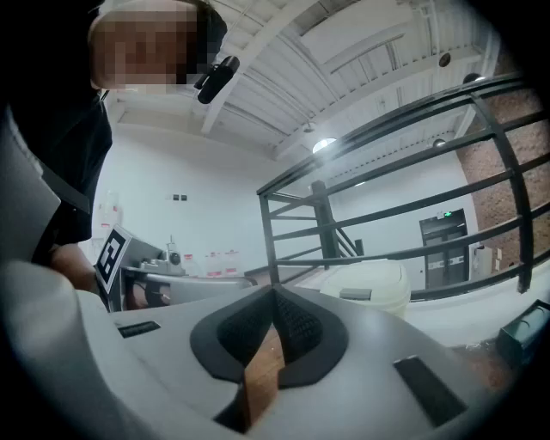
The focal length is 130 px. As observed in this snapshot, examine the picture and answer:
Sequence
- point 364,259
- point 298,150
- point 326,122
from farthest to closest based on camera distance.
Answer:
point 298,150, point 326,122, point 364,259

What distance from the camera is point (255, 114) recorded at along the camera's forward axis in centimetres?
245.2

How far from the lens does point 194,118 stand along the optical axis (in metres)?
2.086

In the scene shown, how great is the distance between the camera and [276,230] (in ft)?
9.439

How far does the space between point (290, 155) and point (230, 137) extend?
1.883 m

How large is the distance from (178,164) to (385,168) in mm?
2805

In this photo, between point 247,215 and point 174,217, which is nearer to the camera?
point 174,217

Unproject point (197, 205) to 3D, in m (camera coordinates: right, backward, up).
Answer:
(-1.344, -2.041, 0.215)

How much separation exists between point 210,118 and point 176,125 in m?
0.781

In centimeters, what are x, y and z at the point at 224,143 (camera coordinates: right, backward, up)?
(-118.2, -269.1, 176.9)

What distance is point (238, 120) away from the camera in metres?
2.542

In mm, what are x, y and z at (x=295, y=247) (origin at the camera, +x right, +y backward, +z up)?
(505, -3179, -745)

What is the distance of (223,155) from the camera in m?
2.598

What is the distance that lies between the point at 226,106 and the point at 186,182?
1724 mm

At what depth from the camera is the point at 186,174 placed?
6.621 ft

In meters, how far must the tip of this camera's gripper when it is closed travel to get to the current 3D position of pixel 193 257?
2.171

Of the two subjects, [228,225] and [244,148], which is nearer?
[228,225]

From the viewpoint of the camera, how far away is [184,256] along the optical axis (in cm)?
163.2

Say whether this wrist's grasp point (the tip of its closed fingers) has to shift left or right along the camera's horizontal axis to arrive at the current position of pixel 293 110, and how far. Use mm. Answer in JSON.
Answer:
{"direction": "right", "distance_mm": 426}

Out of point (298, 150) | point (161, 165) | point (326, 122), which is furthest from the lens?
point (298, 150)

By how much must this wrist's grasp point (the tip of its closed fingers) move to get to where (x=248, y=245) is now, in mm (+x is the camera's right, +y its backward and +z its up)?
(-505, -2366, -477)

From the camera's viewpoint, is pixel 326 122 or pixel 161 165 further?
pixel 326 122

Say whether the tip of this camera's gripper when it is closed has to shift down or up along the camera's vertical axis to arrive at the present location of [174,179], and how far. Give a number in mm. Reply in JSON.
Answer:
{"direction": "up", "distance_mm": 729}

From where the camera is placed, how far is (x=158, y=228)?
5.170 feet

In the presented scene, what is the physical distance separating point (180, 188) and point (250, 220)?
56.66 inches

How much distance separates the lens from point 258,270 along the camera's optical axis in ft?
8.166

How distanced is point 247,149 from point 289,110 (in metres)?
1.404
